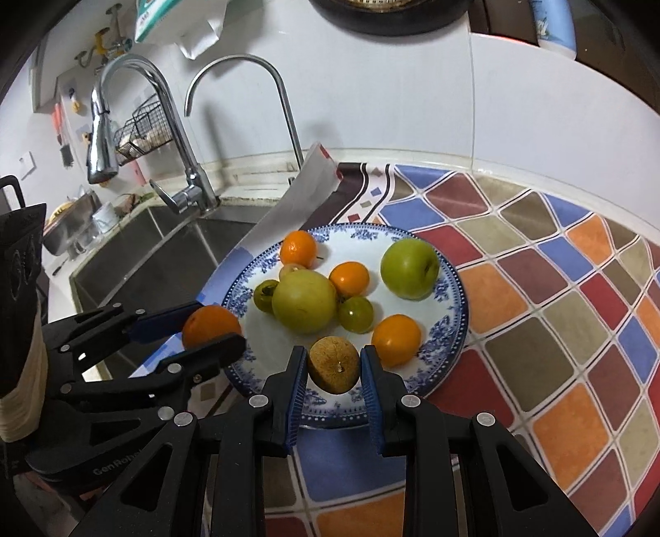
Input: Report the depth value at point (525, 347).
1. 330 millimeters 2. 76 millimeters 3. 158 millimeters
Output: 3. 158 millimeters
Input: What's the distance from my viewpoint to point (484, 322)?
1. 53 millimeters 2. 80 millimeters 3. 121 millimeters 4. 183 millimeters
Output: 4. 183 millimeters
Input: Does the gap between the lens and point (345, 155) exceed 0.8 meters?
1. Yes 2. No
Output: 2. No
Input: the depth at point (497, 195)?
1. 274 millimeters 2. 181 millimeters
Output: 1. 274 millimeters
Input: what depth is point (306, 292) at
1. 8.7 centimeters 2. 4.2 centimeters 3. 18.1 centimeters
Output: 3. 18.1 centimeters
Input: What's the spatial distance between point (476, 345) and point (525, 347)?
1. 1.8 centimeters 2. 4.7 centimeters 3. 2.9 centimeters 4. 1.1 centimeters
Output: 2. 4.7 centimeters
